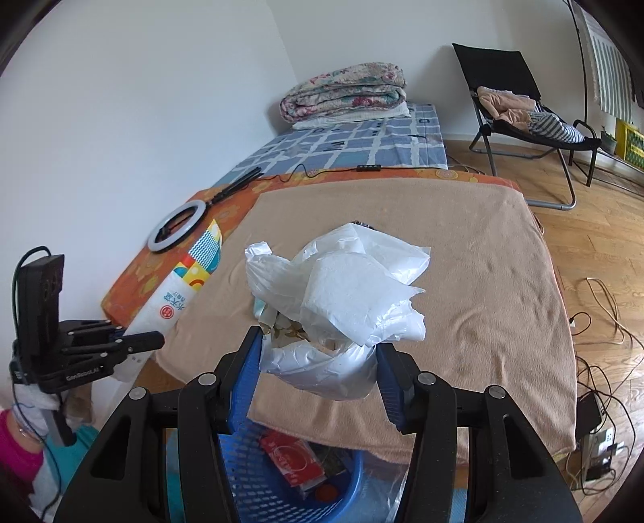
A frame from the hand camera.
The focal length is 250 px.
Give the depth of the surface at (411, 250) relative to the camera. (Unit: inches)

The depth is 5.2 inches.

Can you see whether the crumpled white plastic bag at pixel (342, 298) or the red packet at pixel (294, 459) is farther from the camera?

It's the red packet.

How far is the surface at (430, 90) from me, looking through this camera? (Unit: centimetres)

Around 124.7 centimetres.

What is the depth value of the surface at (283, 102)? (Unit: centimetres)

119.5 centimetres, roughly.

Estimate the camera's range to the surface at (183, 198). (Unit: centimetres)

The camera is 91.8 centimetres from the surface at (183, 198).

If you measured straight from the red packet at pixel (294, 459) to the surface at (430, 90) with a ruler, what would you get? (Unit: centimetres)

About 199.6 centimetres, straight-line.

